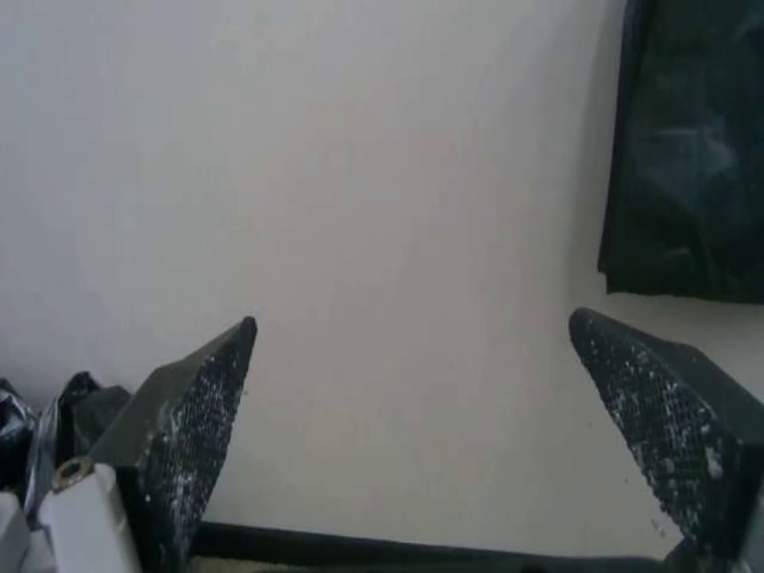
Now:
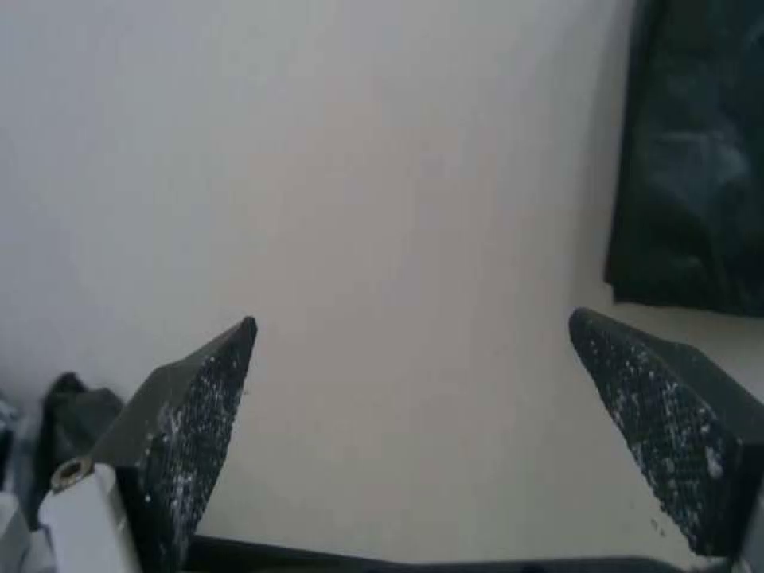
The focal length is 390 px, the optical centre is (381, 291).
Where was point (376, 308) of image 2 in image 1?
[377, 302]
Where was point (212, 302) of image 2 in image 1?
[218, 301]
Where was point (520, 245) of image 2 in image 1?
[517, 238]
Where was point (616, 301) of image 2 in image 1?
[609, 290]
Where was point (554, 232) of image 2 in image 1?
[549, 225]
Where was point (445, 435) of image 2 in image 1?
[446, 421]
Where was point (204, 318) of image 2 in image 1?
[211, 316]
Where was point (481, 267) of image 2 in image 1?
[480, 260]
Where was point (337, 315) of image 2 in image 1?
[340, 310]
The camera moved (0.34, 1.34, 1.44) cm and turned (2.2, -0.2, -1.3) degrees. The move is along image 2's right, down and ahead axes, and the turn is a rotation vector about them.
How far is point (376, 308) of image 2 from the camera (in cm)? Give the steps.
In image 1: (377, 302)
Lens distortion: small
With the camera's turn undone = (377, 302) rotated by (-2.2, 0.2, 1.3) degrees = (378, 317)
Parallax in y = 317 - 308 = 9 px, too small to triangulate
Depth by eye ≈ 47.5 cm
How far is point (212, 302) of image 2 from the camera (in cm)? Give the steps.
In image 1: (218, 301)
Lens distortion: small
With the camera's turn undone = (218, 301) rotated by (-2.2, 0.2, 1.3) degrees = (219, 312)
Parallax in y = 312 - 302 = 10 px
Pixels from centre = 312 - 291 = 21 px
Depth = (focal length · move down - pixels from centre · move ahead) / parallax = (390 · 1.34 - 21 · 1.44) / 10 = (522.6 - 30.24) / 10 = 492.36 / 10 = 49.2 cm
